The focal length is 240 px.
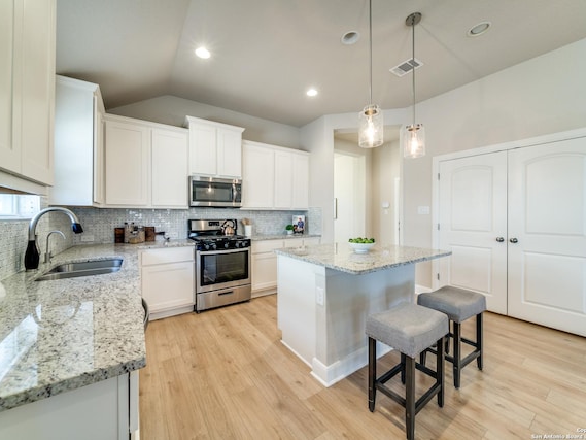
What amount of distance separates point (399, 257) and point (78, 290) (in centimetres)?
197

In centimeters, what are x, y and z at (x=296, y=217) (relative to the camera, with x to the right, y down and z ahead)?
(5, -4, 441)

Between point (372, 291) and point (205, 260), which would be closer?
point (372, 291)

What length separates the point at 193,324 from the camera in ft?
8.96

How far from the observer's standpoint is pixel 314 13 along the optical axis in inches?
78.8

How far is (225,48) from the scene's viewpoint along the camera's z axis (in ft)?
7.92

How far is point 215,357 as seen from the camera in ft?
6.93

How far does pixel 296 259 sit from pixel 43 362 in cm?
148

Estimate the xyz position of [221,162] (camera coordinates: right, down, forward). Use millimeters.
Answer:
(-1008, -816, 3405)

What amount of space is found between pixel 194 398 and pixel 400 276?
1909 mm

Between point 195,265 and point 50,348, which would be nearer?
point 50,348

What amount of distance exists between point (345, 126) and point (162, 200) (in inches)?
118

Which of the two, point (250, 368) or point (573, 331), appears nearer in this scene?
point (250, 368)

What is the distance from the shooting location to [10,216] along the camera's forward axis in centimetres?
148

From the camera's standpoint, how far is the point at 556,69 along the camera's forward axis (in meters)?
2.52

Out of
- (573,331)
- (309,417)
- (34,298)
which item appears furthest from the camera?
(573,331)

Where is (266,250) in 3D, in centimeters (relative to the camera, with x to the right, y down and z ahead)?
(-40, 46, 357)

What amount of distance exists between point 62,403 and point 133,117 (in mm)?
3542

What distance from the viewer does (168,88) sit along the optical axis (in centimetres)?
318

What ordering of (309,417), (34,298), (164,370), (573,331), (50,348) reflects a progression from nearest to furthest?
1. (50,348)
2. (34,298)
3. (309,417)
4. (164,370)
5. (573,331)

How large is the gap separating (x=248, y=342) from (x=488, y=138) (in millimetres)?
3635

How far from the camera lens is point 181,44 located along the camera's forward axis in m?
2.35

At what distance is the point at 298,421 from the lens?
58.0 inches
